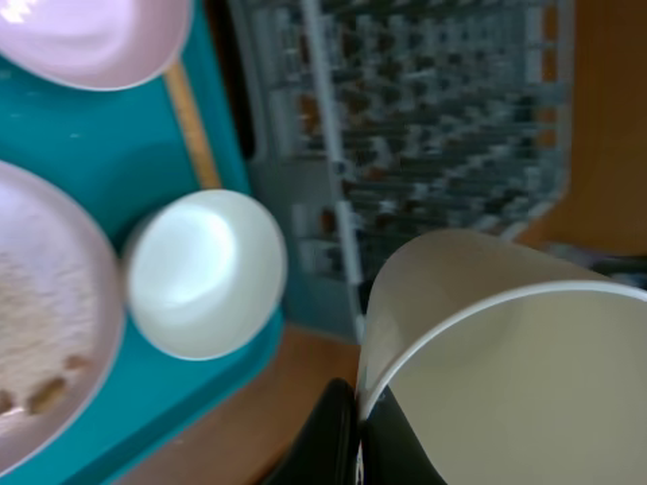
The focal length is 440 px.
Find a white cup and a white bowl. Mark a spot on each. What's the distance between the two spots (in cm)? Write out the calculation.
White cup: at (566, 384), depth: about 13.1 cm
White bowl: at (208, 255), depth: about 33.6 cm
Difference across the image: about 18.1 cm
Depth difference = 33.6 - 13.1 = 20.5 cm
Straight-line distance = sqrt(difference across the image^2 + depth difference^2) = sqrt(18.1^2 + 20.5^2) = 27.3 cm
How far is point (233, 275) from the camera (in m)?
0.353
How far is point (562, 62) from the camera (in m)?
0.628
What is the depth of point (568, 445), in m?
0.125
